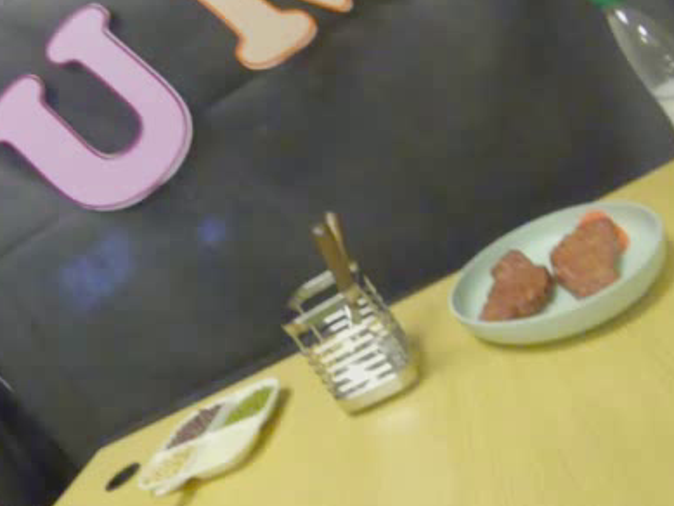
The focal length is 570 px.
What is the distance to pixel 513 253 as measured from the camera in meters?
0.560

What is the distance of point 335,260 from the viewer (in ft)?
1.445

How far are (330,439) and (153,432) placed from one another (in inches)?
17.04

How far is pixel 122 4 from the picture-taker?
2.404ft

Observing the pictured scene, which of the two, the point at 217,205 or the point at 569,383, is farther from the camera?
the point at 217,205

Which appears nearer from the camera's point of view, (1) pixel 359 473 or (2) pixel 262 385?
(1) pixel 359 473

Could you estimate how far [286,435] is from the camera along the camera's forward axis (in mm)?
508

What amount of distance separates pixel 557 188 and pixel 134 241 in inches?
24.25

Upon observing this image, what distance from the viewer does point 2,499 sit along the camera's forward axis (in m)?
0.738

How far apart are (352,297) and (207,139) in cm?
42.4

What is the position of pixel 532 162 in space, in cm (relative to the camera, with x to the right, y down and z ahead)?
(26.5, -15.1, 71.9)

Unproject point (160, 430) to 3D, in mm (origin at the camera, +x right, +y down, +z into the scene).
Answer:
(-255, 296, 761)

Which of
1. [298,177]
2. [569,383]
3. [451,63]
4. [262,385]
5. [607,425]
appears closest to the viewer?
[607,425]

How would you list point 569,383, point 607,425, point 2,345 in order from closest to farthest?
point 607,425 → point 569,383 → point 2,345

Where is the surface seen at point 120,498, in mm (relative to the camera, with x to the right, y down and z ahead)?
(-240, 319, 555)

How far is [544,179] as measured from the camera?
0.722 m

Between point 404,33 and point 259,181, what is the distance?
319 millimetres

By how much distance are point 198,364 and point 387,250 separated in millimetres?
363

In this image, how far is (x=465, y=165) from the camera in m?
0.737

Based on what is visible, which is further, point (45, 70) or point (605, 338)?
point (45, 70)

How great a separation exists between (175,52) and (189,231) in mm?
306

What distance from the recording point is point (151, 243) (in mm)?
826

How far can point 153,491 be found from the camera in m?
0.515
